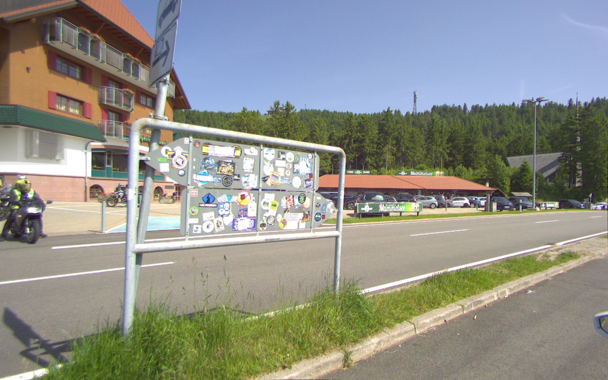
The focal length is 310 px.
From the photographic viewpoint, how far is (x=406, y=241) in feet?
30.3

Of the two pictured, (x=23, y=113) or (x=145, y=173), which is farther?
(x=23, y=113)

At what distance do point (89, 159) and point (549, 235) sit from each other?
30.9 metres

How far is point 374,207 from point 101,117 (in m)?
26.1

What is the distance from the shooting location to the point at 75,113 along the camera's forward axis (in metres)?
26.1

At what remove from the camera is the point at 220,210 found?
2.39m

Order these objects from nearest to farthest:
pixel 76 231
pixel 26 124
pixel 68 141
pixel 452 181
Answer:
pixel 76 231 < pixel 26 124 < pixel 68 141 < pixel 452 181

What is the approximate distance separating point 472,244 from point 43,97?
29570 millimetres

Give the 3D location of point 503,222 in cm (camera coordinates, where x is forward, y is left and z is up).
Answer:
(1579, -1000, -148)

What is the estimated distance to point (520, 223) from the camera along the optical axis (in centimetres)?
1594

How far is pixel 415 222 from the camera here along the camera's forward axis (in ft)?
48.9

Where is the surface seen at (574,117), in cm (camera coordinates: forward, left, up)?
(7711, -6636, 1766)

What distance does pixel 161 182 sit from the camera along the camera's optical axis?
2.10 meters

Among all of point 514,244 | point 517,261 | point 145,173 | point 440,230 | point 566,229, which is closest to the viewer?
point 145,173

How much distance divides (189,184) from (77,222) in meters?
13.1

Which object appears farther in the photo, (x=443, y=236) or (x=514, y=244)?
(x=443, y=236)

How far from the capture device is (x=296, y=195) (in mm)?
2818

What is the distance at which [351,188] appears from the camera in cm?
6814

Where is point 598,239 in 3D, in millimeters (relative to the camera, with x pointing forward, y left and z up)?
(9786, -9178, -1432)

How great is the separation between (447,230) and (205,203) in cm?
1153

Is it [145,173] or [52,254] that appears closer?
[145,173]

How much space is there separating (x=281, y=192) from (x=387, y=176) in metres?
68.2

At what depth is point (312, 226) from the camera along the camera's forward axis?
2885mm
